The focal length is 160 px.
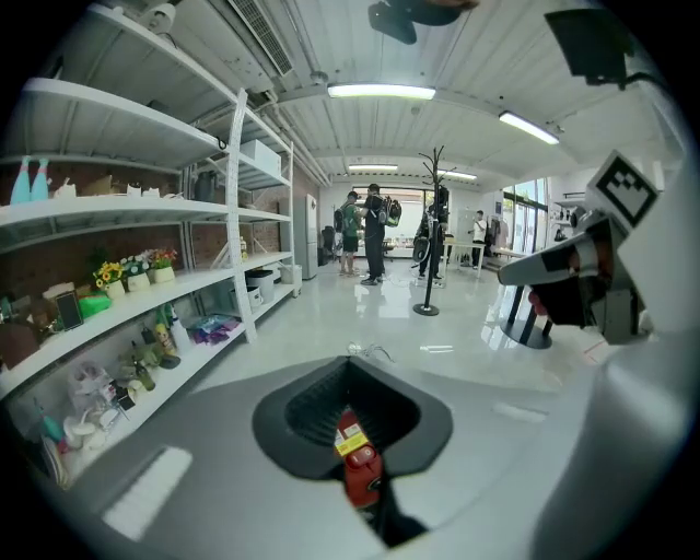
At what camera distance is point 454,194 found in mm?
4504

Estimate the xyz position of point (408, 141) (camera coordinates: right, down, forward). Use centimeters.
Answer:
(118.4, -280.4, 266.0)

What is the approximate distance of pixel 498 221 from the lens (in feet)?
14.94

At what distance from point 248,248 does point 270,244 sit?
60.3 cm

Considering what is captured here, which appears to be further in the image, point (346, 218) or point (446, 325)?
point (346, 218)

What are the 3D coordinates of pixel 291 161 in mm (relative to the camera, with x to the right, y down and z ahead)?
(-657, -1349, 1580)

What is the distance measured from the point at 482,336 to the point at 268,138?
2.63 meters

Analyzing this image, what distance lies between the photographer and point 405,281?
9.205ft

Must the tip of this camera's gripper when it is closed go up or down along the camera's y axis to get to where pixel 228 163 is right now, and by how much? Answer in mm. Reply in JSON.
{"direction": "up", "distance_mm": 784}

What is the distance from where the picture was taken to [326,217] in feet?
16.78

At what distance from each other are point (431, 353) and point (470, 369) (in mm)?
279

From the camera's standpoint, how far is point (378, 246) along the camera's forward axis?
8.147 ft

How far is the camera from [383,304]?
1862 millimetres

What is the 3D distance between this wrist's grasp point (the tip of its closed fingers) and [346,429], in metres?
0.28

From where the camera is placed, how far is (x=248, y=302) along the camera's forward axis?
109.5 cm

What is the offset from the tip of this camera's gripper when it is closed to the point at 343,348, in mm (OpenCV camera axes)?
(-48, 423, 1000)

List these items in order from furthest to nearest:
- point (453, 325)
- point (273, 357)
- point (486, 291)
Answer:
point (486, 291) → point (453, 325) → point (273, 357)

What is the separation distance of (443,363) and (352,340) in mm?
649

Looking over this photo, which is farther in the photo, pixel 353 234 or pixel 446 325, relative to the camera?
pixel 353 234

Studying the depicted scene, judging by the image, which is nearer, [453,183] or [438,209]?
[438,209]

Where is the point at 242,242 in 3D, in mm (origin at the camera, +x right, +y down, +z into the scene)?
(-827, -295, 1131)

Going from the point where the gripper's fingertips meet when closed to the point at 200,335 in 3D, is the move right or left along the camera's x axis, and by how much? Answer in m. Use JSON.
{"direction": "left", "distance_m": 0.924}

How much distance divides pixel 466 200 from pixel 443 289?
166.58 inches

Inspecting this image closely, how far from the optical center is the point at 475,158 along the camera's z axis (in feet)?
9.04

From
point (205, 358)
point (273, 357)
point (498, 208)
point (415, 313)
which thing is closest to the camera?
point (205, 358)

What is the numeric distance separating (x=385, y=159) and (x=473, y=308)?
372.0 cm

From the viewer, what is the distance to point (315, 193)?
15.010 feet
